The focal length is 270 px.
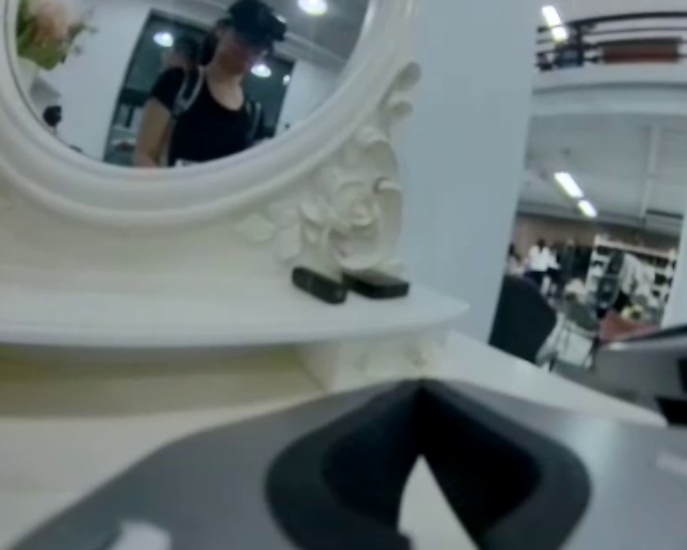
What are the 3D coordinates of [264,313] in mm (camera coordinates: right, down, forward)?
(-64, 31, 225)

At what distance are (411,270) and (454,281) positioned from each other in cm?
16.2

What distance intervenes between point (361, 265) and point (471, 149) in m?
0.402

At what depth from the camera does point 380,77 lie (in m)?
0.289

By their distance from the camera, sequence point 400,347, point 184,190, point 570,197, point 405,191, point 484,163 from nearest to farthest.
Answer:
point 184,190 → point 400,347 → point 405,191 → point 484,163 → point 570,197

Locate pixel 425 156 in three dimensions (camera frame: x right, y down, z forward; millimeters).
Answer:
(142, -217, 444)

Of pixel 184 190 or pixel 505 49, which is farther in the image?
pixel 505 49

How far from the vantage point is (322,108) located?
0.273m

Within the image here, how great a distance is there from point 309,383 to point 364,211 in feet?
0.674

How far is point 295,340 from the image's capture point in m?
0.205

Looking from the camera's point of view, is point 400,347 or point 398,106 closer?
point 400,347

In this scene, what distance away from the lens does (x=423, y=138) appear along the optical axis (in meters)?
0.431

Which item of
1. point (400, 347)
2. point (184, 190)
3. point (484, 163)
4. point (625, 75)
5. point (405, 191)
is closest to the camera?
point (184, 190)

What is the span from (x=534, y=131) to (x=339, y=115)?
319.8cm

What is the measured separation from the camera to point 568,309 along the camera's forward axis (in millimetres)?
2420

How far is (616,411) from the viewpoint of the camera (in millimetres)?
208

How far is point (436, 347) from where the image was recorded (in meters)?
0.311

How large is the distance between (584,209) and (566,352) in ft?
6.902

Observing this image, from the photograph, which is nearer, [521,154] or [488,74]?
[488,74]

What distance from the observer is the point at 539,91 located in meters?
1.786

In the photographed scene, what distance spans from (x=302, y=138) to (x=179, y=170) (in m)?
0.124

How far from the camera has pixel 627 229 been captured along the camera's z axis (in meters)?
2.543

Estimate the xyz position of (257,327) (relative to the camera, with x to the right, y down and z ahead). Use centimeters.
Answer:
(-6.1, 3.7, 19.7)
